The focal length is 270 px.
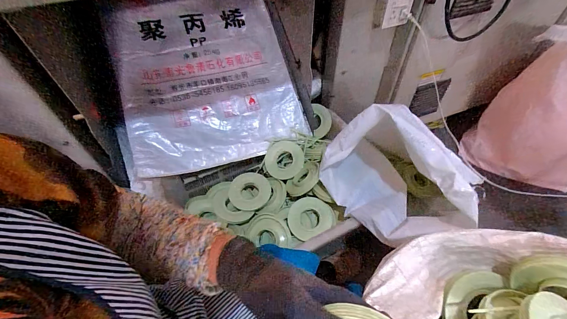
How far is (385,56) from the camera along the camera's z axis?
839mm

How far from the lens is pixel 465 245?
1.495ft

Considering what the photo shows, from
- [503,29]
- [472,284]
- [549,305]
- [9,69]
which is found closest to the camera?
[549,305]

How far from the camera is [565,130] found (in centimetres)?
78.7

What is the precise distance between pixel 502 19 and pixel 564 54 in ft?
0.705

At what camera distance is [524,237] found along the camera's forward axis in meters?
0.418

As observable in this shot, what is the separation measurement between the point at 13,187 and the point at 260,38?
35.15 inches

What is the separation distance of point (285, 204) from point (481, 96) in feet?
3.043

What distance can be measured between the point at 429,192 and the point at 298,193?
494 mm

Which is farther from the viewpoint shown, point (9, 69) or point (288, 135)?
point (288, 135)

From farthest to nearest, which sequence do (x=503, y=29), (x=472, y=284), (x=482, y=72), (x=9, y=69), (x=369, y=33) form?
1. (x=482, y=72)
2. (x=503, y=29)
3. (x=369, y=33)
4. (x=9, y=69)
5. (x=472, y=284)

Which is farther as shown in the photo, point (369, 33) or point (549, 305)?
point (369, 33)

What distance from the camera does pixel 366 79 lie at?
912mm

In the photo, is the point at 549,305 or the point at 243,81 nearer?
the point at 549,305

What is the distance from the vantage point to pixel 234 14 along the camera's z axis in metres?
0.963

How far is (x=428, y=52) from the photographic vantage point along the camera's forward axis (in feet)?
2.716

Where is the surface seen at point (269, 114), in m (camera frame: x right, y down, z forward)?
(-0.048, -0.159, 0.941)

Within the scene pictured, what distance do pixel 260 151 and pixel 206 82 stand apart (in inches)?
11.82

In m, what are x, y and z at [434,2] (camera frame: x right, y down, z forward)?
(0.401, -0.417, 0.713)

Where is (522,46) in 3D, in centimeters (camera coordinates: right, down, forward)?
(81.5, -38.5, 91.7)

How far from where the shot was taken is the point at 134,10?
0.887 m

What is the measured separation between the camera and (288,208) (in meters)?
0.833

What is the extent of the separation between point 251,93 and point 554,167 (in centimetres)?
108.2
